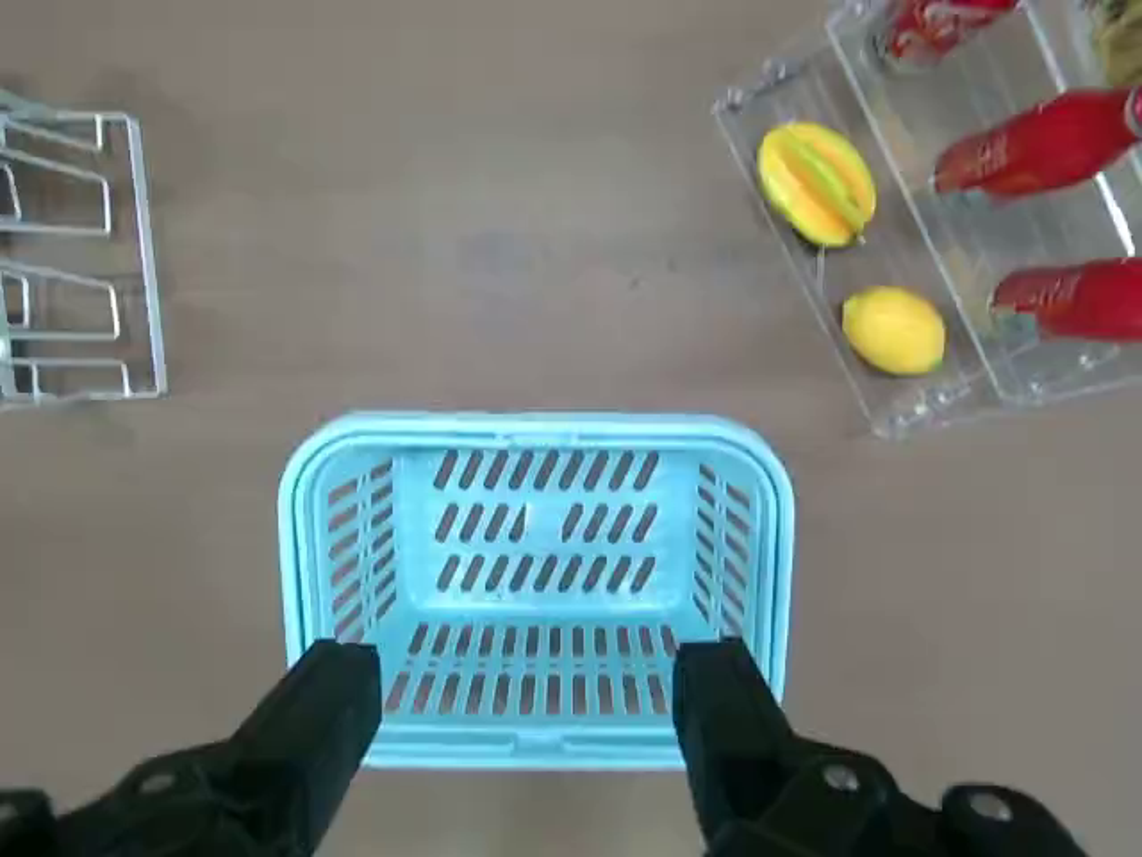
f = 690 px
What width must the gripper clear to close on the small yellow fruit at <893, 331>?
7.9 centimetres.
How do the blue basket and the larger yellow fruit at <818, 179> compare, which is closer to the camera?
The blue basket.
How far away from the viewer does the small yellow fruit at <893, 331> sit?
54.0 centimetres.
